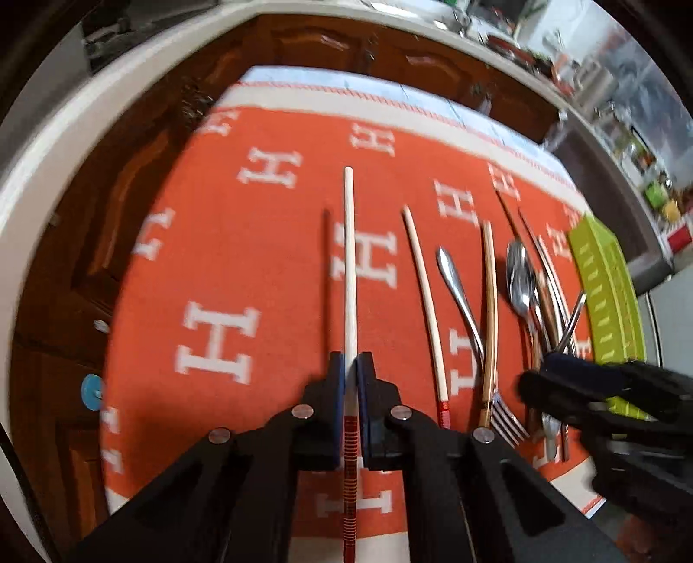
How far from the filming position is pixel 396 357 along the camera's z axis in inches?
6.44

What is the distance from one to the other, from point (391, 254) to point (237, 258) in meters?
0.109

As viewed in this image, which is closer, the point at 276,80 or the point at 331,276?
the point at 331,276

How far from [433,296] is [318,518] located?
16.7 cm

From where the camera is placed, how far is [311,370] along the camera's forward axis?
0.492 feet

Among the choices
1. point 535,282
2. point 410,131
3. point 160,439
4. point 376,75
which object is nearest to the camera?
point 160,439

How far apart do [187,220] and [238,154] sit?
0.082 m

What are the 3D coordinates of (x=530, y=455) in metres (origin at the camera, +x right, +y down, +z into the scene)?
(0.150, 0.130, 0.147)

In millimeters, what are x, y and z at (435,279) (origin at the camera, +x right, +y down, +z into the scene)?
(67, -11, 192)

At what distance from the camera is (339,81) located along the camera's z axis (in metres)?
0.305

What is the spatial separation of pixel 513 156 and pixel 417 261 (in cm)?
31.6

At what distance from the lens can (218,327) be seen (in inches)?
5.82

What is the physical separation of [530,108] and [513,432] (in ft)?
3.428

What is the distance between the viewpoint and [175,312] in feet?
0.474

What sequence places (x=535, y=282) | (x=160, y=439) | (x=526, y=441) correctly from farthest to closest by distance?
(x=535, y=282)
(x=526, y=441)
(x=160, y=439)

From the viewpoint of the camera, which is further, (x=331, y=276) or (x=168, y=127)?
(x=168, y=127)

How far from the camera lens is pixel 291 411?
0.254ft

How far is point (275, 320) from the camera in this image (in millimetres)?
157

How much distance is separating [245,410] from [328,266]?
4.13 inches

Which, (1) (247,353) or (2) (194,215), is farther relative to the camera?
(2) (194,215)

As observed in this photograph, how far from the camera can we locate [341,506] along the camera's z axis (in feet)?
0.394

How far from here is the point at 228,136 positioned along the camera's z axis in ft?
0.692

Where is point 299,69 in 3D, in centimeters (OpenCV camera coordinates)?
(-7.4, -36.0, 31.0)
